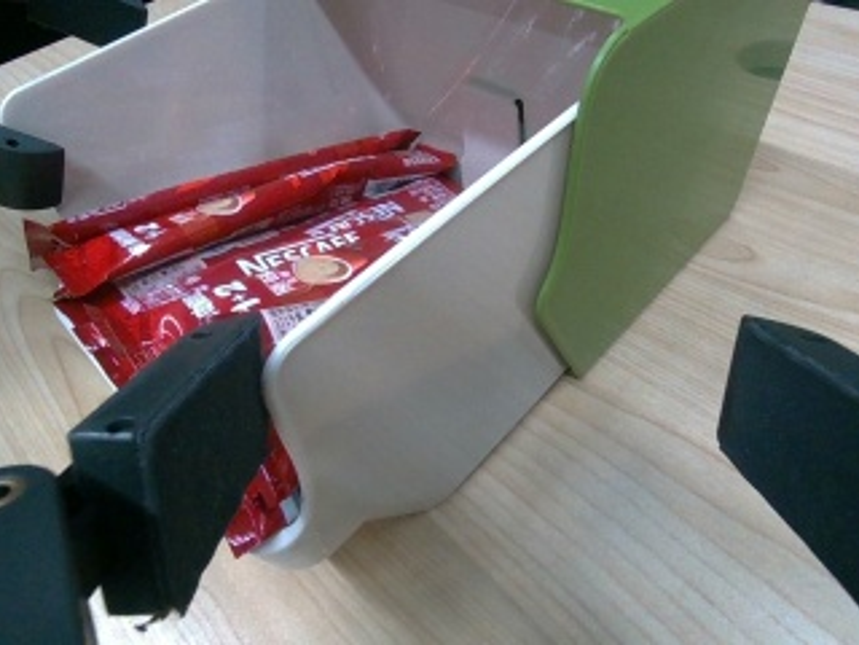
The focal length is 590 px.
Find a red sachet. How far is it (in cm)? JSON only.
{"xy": [143, 245], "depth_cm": 17.4}
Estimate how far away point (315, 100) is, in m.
0.223
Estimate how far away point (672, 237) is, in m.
0.208
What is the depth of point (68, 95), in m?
0.168
